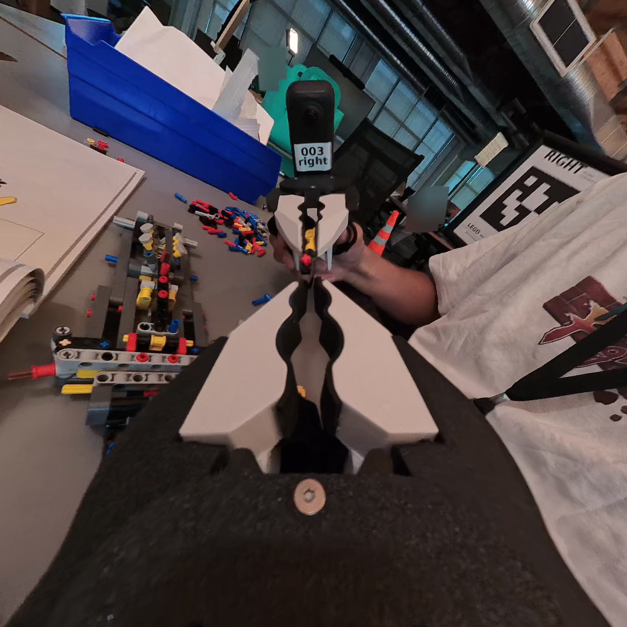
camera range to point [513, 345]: 0.30 m
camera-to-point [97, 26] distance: 0.38 m
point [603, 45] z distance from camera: 2.92 m
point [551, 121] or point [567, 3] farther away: point [551, 121]
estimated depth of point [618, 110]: 3.38 m
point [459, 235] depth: 0.76 m
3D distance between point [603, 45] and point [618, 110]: 0.92 m
